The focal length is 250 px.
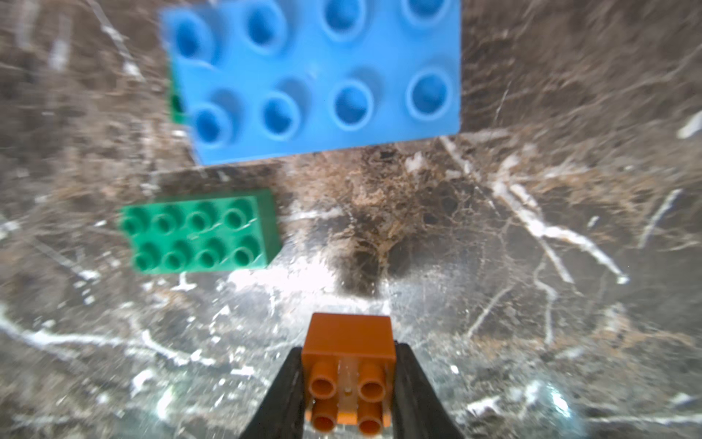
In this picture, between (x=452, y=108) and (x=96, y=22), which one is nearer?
(x=452, y=108)

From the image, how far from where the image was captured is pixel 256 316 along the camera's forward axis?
14.4cm

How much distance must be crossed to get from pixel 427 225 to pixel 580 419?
14.7 cm

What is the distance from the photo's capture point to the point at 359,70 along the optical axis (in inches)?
2.11

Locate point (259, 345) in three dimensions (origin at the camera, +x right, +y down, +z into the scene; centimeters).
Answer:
(-5.5, 7.2, 14.9)

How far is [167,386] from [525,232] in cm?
23.3

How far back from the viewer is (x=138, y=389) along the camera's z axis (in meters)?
0.17

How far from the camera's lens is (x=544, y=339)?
0.13 meters

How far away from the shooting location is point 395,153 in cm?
11.4

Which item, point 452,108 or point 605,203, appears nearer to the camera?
point 452,108

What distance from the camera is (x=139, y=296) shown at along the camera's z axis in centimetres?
14.6

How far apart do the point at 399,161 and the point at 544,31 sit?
73 mm

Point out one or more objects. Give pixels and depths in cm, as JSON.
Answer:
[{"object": "small orange lego brick", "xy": [350, 342], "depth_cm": 8.7}]

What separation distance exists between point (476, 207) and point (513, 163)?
2.4 centimetres

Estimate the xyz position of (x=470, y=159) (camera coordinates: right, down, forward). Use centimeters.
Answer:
(5.5, -2.5, 11.2)

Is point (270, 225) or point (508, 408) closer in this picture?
point (270, 225)

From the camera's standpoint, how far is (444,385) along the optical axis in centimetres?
14.6

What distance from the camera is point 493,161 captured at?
112mm
